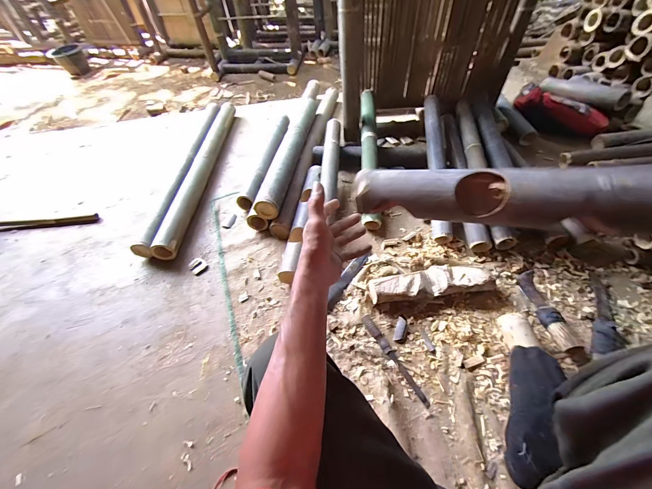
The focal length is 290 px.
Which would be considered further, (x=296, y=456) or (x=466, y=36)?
(x=466, y=36)

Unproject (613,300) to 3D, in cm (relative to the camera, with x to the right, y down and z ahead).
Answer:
(74.9, 14.7, 74.5)

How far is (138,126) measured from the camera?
154.0cm

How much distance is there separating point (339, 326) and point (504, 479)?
44.0 cm

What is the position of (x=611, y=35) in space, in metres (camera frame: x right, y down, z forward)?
(1.264, -0.926, 1.264)

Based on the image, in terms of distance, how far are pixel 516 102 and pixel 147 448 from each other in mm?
1707

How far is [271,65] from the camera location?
231.0cm

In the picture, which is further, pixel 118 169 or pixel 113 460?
pixel 118 169

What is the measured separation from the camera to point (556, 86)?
1.212 metres

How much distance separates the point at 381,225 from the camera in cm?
97.4

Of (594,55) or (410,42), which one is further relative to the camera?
(594,55)

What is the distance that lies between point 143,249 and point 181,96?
1.731 metres

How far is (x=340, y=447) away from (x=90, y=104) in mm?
2795

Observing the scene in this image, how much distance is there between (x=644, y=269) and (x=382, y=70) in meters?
1.110

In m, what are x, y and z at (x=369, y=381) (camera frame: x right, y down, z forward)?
(0.102, 0.322, 0.674)

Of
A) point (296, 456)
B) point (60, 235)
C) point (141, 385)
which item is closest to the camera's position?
point (296, 456)

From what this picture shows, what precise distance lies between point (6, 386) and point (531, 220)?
3.754ft

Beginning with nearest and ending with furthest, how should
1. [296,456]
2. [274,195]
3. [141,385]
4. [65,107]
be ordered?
[296,456] → [141,385] → [274,195] → [65,107]

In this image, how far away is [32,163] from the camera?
138.6 centimetres

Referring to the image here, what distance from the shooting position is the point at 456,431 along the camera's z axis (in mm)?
607

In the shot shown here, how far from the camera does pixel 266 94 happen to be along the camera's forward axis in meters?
2.132

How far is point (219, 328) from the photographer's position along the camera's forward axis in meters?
0.780

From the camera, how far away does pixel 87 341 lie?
2.592ft
